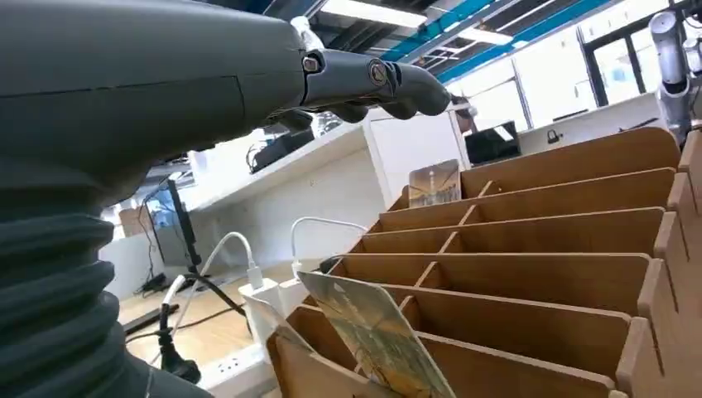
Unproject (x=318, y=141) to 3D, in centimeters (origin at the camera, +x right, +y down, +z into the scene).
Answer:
(-6.1, -9.4, 55.9)

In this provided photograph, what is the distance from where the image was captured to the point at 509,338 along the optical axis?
5.31 inches

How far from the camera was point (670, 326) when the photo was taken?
4.35 inches

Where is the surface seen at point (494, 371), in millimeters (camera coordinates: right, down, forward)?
(44, 55, 114)

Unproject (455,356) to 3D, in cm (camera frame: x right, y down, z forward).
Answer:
(3.5, 5.5, 12.6)

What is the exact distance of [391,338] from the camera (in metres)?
0.109

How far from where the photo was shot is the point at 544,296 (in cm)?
14.6

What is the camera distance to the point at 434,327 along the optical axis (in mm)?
167

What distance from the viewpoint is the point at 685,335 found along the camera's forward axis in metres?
0.119

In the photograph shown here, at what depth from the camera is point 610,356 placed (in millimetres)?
107

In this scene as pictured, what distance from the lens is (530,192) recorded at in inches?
7.43

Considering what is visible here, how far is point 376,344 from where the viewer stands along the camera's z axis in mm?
120
